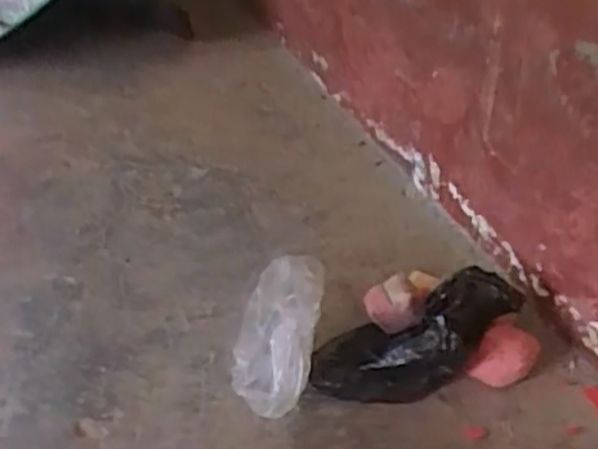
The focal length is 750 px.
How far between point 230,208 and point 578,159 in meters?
0.634

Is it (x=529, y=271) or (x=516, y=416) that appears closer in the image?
(x=516, y=416)

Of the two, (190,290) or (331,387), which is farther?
(190,290)

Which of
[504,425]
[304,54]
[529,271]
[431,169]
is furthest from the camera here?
[304,54]

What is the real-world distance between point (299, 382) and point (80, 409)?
0.300 m

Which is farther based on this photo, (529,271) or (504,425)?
(529,271)

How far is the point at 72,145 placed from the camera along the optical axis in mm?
1567

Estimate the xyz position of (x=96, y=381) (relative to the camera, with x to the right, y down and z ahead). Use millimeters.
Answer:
(-281, 217, 1038)

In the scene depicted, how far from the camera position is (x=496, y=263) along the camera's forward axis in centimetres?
124.7

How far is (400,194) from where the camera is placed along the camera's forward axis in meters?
1.409

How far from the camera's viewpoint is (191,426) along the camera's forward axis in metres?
0.977

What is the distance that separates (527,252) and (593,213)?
165 millimetres

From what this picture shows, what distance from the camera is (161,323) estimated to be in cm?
113.1

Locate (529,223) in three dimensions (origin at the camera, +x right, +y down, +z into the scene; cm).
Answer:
(35.6, -0.1, 116.5)

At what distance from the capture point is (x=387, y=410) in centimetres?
100.7

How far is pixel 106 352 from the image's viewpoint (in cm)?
107.7

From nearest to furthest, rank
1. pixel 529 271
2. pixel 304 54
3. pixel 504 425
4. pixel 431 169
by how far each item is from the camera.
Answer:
pixel 504 425, pixel 529 271, pixel 431 169, pixel 304 54

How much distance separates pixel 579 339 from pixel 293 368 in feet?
1.409

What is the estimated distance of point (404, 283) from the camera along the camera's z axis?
3.837ft

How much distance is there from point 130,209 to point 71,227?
10.8 centimetres

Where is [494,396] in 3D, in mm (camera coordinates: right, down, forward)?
(266, 235, 1027)

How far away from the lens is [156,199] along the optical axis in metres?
1.365

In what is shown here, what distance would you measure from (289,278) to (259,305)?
0.059 m
